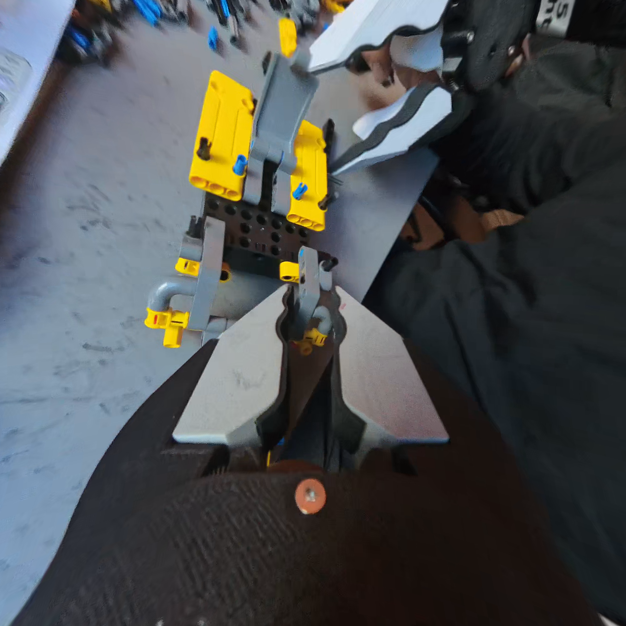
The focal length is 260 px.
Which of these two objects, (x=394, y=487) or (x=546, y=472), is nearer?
(x=394, y=487)

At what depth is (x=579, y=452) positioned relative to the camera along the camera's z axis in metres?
0.18

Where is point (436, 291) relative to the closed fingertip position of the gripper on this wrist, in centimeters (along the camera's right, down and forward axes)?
(12.6, -0.7, 11.6)

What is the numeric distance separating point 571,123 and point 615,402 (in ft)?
1.11

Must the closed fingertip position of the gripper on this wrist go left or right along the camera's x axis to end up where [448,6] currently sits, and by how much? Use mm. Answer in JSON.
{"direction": "right", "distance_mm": 79}

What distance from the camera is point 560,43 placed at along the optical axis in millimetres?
801

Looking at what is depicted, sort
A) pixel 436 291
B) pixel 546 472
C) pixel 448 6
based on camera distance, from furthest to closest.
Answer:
pixel 436 291, pixel 546 472, pixel 448 6

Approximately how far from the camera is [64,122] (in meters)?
0.12

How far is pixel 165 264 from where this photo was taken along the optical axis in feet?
0.45

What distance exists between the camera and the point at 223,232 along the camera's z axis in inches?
4.46

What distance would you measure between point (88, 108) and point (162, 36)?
77mm

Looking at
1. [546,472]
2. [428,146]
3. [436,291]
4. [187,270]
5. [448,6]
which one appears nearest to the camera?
[187,270]

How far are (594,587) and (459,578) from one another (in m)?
0.24

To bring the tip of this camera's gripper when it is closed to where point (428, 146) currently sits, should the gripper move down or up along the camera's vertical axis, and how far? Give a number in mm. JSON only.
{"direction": "up", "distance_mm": 215}

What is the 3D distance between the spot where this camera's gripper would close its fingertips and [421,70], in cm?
19.1

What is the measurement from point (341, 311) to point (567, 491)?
0.688 feet

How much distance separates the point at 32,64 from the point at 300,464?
0.27 meters

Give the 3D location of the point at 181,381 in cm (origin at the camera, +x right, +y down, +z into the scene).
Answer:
(-3.9, 2.0, 7.8)

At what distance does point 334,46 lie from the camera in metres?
0.15

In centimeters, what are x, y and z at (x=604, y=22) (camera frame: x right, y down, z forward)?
(15.0, -14.9, 13.5)

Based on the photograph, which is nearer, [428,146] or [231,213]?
[231,213]

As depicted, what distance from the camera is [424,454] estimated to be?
6.1 centimetres

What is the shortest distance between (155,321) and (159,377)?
33 millimetres

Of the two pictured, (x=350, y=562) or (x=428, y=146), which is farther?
(x=428, y=146)

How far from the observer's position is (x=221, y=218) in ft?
0.41

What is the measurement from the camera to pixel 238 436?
64mm

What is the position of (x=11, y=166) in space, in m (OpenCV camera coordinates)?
(-0.124, -0.060, 0.108)
